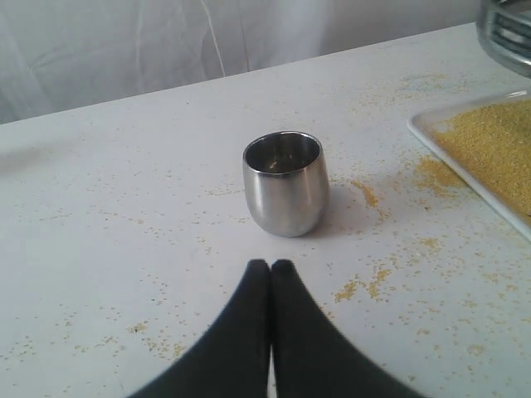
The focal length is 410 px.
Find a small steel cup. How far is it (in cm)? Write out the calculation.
Pixel: (271, 155)
Edges: (277, 133), (295, 236)
Span in pixels = sqrt((295 - 277)^2 + (236 - 133)^2) = 105 px
Actual span: about 9.1 cm
Depth = focal length * actual span / span in pixels = 410 * 9.1 / 105 = 35.5 cm
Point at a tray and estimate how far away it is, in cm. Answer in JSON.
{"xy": [419, 123], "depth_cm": 48.2}
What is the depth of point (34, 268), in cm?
36.7
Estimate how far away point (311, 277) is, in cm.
31.5
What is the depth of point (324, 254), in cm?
33.3
